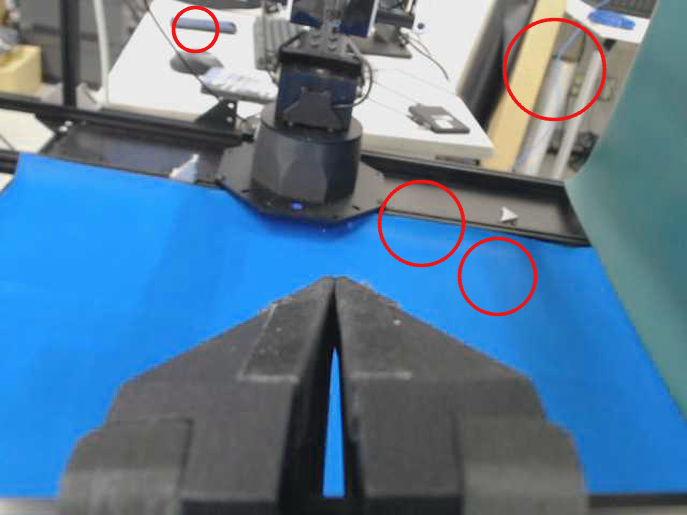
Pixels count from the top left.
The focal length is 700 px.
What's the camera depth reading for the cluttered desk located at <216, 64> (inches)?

46.8

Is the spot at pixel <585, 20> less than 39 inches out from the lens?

no

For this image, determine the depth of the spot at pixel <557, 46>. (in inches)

93.8

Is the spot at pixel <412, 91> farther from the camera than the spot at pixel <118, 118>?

yes

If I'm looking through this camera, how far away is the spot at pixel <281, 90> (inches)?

29.6

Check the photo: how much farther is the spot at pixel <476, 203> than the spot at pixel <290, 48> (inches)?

5.5

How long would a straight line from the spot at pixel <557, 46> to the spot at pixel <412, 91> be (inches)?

50.4

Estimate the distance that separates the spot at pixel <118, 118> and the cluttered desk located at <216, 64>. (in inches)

13.9

